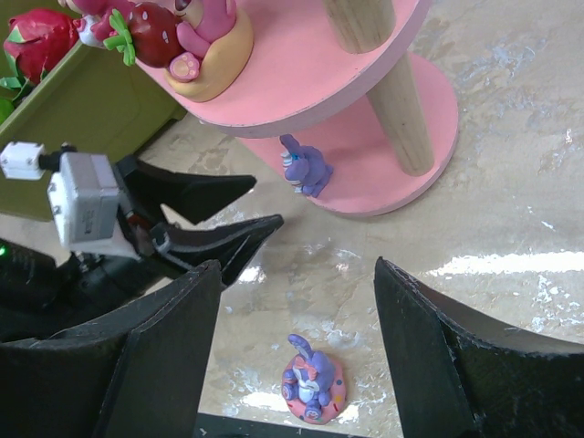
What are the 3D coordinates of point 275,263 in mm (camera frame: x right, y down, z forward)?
(-26, 42, 389)

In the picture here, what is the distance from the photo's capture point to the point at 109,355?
0.207 ft

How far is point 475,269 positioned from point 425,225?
0.06m

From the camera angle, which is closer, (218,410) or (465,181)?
(465,181)

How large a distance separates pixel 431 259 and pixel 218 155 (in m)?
0.29

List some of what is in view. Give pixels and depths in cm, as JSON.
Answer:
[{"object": "strawberry-themed figurine", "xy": [196, 36], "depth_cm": 18.8}]

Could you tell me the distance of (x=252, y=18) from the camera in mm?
218

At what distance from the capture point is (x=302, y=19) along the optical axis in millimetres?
199

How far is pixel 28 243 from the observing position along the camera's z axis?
60.6 cm

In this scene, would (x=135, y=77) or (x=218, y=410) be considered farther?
(x=135, y=77)

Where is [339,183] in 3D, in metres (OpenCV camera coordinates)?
(0.039, -0.040, 0.349)

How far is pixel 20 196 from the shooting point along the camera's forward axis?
18.84 inches

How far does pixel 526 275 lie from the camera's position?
0.938ft

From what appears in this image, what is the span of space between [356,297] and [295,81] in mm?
217

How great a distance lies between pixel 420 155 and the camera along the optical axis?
28.2 centimetres

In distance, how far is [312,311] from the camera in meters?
0.35

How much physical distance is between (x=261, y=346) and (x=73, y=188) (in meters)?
0.24

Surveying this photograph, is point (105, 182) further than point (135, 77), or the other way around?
point (135, 77)
